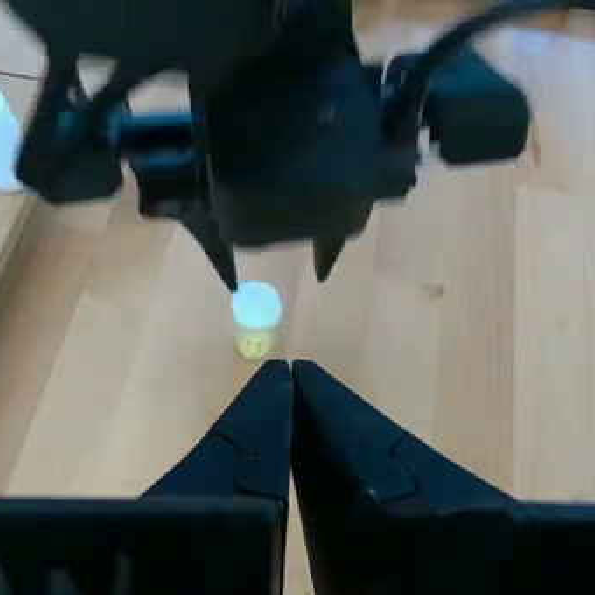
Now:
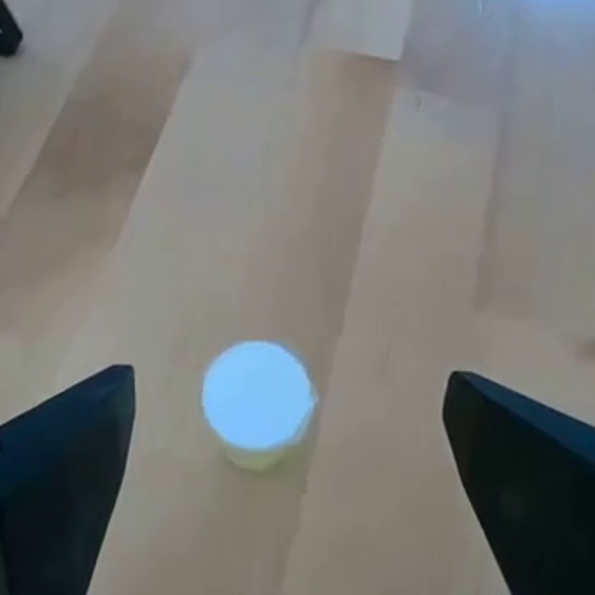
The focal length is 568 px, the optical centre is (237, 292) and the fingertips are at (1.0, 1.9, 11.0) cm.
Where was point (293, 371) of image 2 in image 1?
[274, 289]
